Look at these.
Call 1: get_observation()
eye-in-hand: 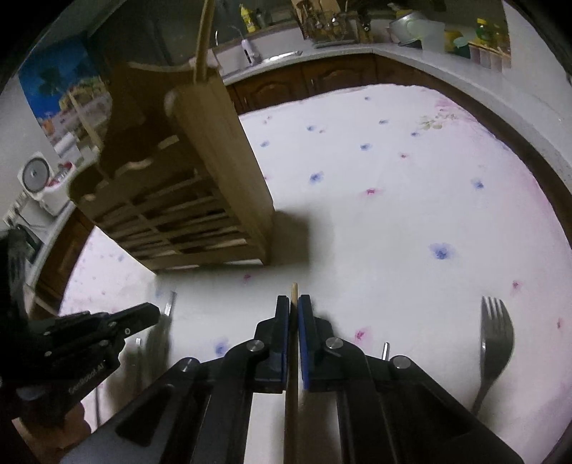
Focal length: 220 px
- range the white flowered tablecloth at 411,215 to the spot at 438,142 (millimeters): 134
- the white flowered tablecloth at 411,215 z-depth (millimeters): 158
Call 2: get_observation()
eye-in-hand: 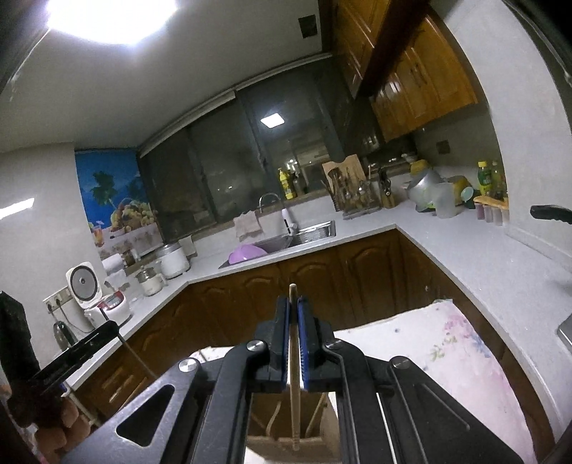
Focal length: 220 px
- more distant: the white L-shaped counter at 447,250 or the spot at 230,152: spot at 230,152
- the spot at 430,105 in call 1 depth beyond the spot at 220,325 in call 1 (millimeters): 94
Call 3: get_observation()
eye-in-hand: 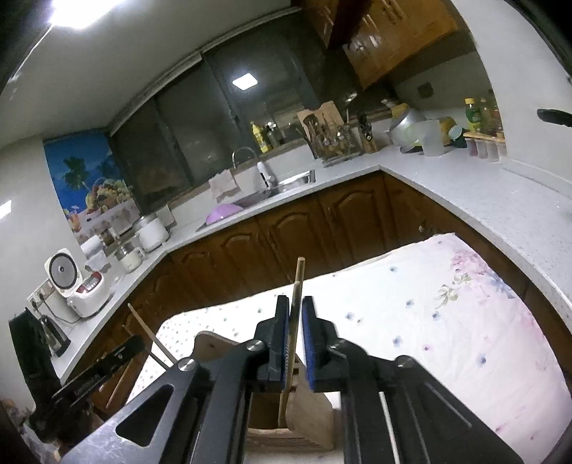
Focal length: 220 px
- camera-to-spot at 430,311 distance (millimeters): 281
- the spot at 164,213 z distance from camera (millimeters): 1774
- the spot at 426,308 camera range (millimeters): 289
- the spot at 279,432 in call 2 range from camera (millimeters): 220
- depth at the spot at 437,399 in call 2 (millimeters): 44
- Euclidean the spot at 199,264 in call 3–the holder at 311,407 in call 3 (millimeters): 1350
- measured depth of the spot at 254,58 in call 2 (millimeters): 1273
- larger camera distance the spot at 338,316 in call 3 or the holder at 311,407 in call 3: spot at 338,316 in call 3
